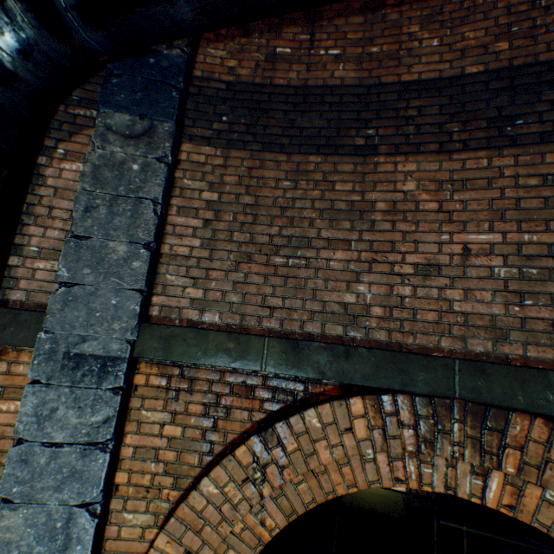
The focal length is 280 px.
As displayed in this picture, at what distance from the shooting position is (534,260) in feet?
6.65

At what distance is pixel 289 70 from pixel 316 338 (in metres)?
2.66

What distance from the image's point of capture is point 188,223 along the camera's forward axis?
2.53 meters

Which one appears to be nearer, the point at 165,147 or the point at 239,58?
the point at 165,147

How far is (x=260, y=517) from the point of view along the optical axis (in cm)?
210

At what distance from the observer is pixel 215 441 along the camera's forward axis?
7.24ft

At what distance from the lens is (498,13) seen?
248cm

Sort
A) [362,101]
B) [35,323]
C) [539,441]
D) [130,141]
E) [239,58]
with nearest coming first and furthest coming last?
1. [539,441]
2. [35,323]
3. [130,141]
4. [362,101]
5. [239,58]

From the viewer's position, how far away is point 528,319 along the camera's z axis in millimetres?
1970

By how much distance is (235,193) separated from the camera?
2582 mm

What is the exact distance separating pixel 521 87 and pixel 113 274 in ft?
12.0

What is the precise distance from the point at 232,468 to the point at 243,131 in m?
2.91

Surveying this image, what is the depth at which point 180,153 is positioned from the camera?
8.66ft

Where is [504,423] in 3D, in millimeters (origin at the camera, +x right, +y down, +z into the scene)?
(1468, 948, 1790)

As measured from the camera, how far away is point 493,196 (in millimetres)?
2195

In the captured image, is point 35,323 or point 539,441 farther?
point 35,323

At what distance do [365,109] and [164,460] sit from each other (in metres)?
3.52

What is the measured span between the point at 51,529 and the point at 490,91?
4745 millimetres

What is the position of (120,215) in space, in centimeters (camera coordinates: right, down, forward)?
(-129, -51, 229)

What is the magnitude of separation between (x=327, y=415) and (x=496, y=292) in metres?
1.55

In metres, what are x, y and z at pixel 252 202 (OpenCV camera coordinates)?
(-0.23, -0.68, 2.56)

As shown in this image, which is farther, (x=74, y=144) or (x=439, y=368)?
(x=74, y=144)

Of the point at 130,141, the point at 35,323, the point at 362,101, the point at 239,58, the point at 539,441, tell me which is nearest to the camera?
the point at 539,441
